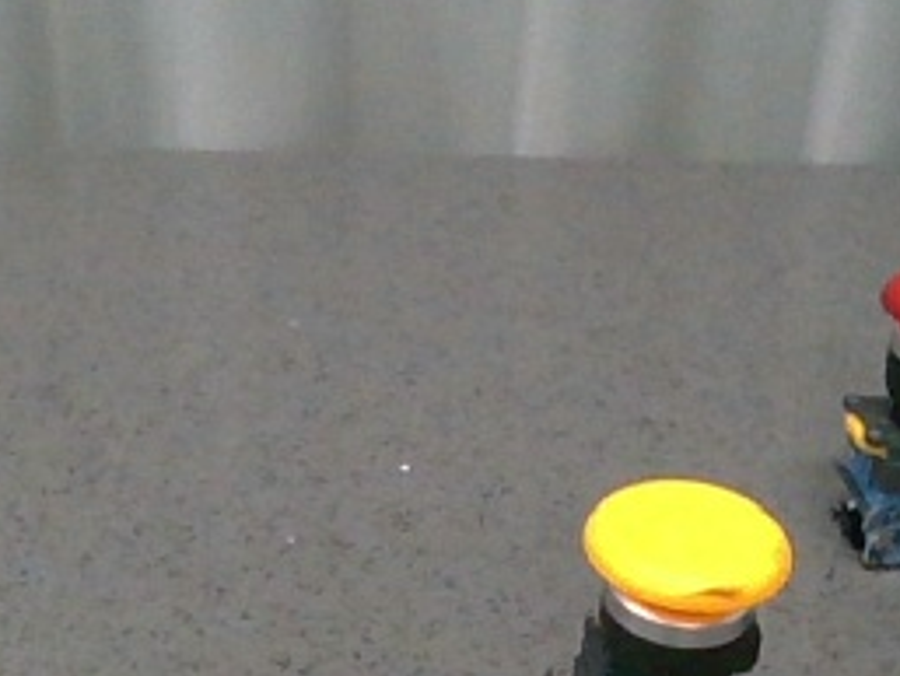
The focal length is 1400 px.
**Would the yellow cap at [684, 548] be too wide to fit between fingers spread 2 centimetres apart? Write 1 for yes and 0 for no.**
1

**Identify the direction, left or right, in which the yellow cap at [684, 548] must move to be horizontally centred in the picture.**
Left

